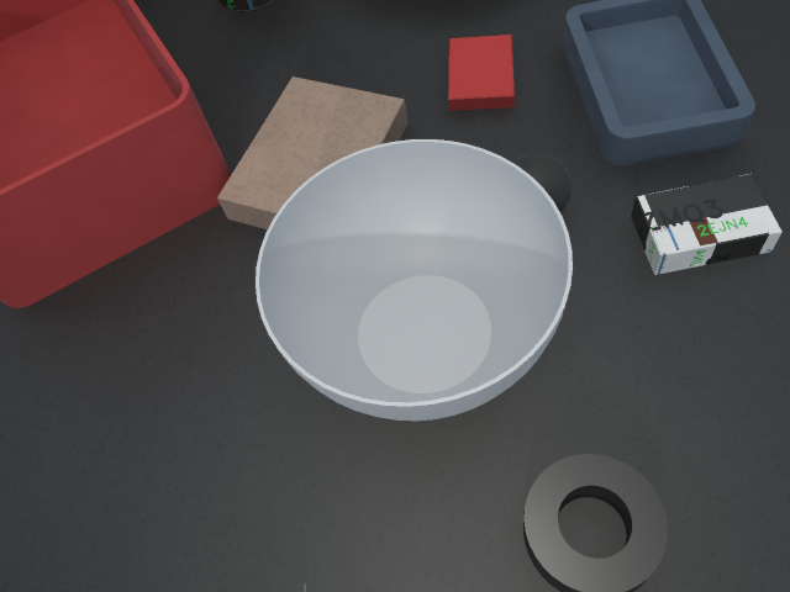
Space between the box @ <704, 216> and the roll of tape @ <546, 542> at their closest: 5 in
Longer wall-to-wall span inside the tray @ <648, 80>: 4 in
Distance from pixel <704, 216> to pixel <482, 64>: 7 in
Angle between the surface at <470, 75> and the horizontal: 0 degrees
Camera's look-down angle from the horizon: 58 degrees
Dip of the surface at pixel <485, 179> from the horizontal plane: 79 degrees
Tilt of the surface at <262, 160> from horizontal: 0 degrees
